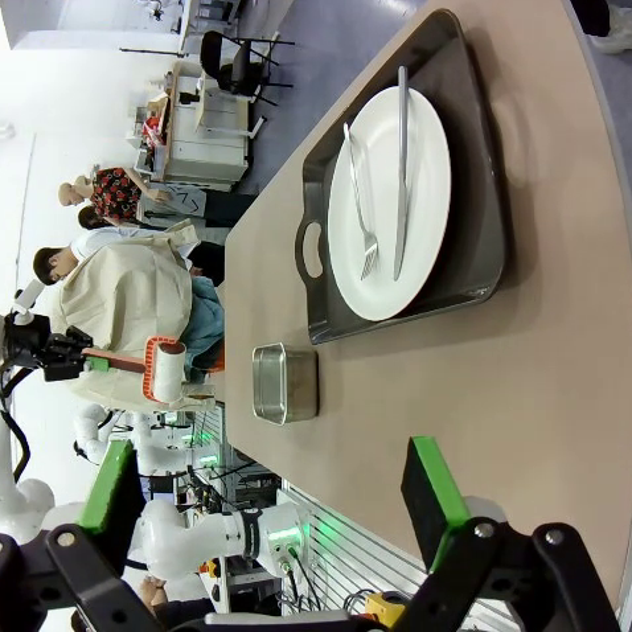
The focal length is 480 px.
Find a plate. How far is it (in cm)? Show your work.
Position in the image: (376, 298)
Endpoints: (376, 321), (398, 123)
Span in pixels = sqrt((398 - 376)**2 + (321 - 123)**2) = 199 px
True span ~ 21.9 cm
Depth = focal length * true span / span in pixels = 480 * 21.9 / 199 = 52.8 cm
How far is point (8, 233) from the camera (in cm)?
366.8
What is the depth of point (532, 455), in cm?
32.3
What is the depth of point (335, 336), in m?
0.622
